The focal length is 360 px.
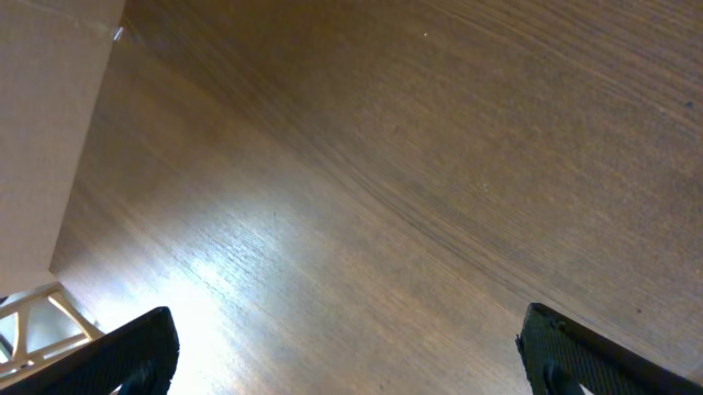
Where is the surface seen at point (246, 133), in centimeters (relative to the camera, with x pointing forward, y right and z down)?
(37.4, -11.2, -6.9)

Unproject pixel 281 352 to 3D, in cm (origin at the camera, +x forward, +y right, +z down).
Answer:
(39.1, -7.9, 17.0)

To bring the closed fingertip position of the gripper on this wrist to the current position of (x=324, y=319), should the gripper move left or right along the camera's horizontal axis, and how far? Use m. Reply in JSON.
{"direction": "left", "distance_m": 0.028}

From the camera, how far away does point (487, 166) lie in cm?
28.8

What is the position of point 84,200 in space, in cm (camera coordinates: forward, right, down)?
(49.3, -37.6, 0.2)

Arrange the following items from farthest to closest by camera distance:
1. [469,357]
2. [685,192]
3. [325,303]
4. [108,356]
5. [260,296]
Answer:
[260,296] → [325,303] → [469,357] → [685,192] → [108,356]

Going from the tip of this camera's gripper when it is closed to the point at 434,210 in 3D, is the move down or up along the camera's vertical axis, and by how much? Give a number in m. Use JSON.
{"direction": "up", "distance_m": 0.024}

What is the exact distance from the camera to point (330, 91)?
334 mm

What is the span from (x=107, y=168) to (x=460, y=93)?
45.1 centimetres

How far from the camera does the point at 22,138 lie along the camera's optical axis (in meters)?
0.422

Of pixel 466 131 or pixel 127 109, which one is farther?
pixel 127 109

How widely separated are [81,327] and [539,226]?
2.030 feet

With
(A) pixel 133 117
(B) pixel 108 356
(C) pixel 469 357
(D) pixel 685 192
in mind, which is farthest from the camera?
(A) pixel 133 117

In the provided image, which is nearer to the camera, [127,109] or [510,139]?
[510,139]

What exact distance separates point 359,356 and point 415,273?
107mm

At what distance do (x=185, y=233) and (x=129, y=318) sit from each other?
0.576 feet

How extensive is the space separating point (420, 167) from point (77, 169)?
0.478 metres

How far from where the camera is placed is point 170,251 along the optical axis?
1.440ft

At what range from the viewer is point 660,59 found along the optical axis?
0.238 m

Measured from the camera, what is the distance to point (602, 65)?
9.89 inches

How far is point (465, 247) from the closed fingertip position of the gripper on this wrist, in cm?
22.8

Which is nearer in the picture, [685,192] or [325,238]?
[685,192]

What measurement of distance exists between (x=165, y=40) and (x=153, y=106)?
0.256ft

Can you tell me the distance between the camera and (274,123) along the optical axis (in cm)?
36.1

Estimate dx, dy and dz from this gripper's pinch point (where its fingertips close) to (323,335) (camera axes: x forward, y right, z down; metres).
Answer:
(0.272, -0.030, 0.107)

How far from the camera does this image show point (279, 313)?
38.6cm

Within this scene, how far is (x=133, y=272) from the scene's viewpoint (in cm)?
47.1
